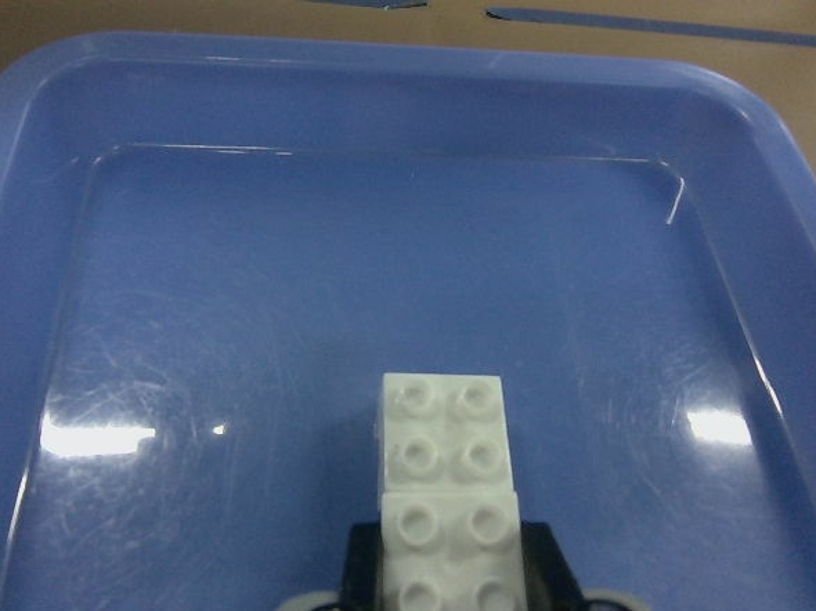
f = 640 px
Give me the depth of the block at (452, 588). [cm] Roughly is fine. 14 centimeters
